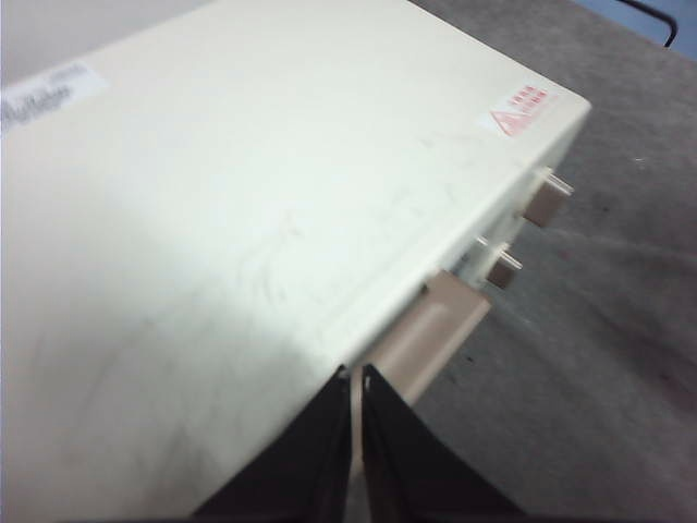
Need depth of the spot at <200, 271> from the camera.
Around 18.6 cm

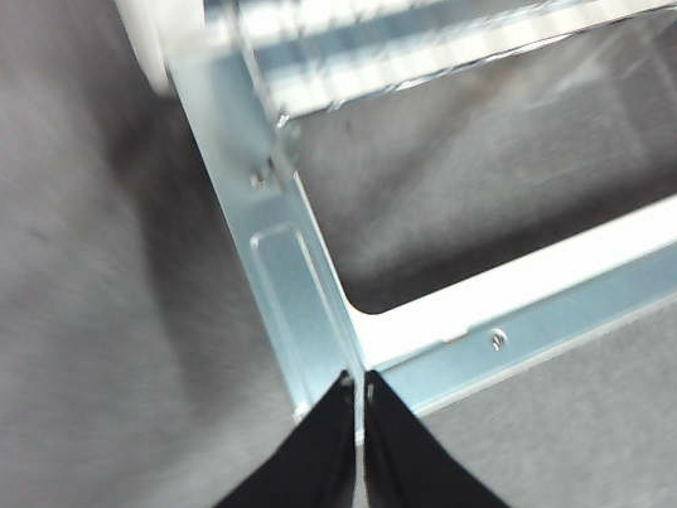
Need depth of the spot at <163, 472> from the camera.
Around 23.3 cm

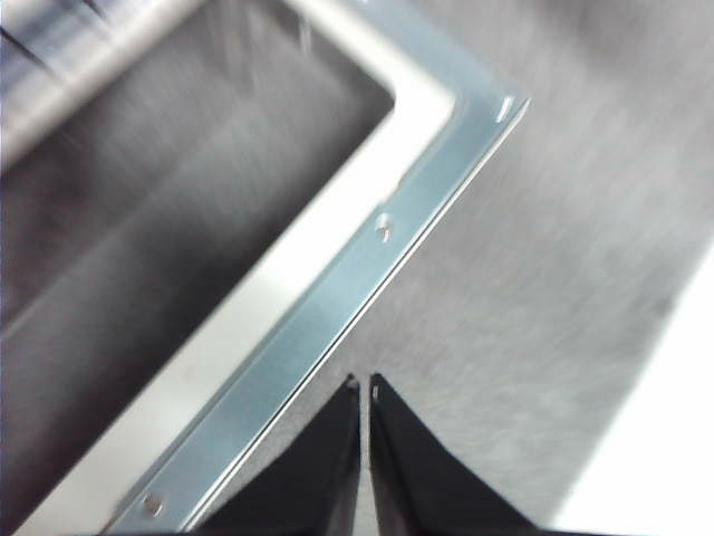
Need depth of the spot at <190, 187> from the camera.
Around 22.3 cm

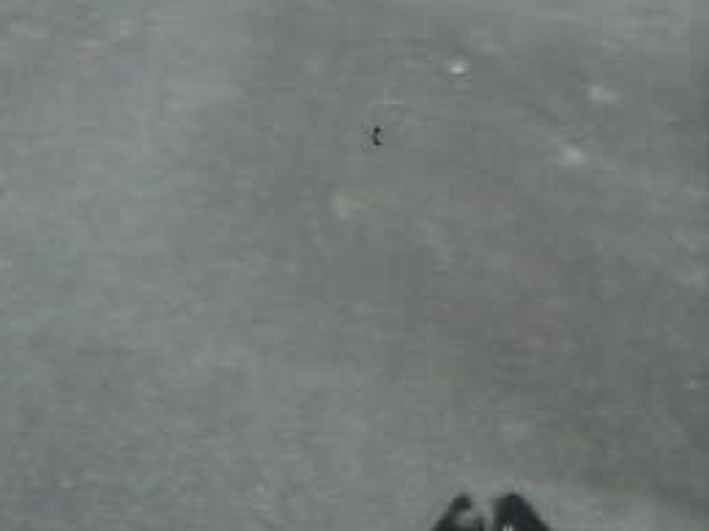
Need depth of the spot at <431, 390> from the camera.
Around 34.8 cm

